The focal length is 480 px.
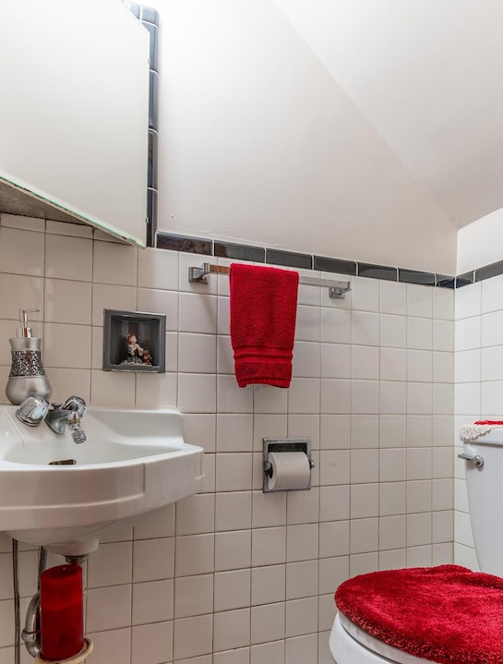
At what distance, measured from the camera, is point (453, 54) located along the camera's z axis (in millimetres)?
1429

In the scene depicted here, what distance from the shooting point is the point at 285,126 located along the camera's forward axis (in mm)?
1604

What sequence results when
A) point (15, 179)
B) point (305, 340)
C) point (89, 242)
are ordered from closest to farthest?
point (15, 179) < point (89, 242) < point (305, 340)

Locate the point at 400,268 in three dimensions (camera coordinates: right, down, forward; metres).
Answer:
(0.55, -0.23, 1.76)

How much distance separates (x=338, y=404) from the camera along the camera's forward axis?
1618mm

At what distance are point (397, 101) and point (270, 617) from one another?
172 centimetres

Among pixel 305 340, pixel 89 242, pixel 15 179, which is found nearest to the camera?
pixel 15 179

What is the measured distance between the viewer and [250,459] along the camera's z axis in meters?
1.49

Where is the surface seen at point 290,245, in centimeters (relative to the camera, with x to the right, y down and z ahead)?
(13, -29, 161)

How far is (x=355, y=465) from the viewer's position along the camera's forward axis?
1628 mm

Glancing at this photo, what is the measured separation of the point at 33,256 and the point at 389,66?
1.24 meters

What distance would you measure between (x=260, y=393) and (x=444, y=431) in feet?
2.51

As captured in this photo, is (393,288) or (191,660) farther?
(393,288)

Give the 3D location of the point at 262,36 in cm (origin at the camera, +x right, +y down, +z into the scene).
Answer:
(4, -97, 158)

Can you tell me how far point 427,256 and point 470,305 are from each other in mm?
240

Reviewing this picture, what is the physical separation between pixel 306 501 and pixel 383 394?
0.46 metres

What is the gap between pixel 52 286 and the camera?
1295mm

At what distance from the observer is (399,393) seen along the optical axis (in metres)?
1.72

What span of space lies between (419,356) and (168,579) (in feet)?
3.72

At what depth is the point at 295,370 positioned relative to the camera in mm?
1564

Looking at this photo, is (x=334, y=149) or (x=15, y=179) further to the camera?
(x=334, y=149)

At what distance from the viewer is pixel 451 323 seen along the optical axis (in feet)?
6.03
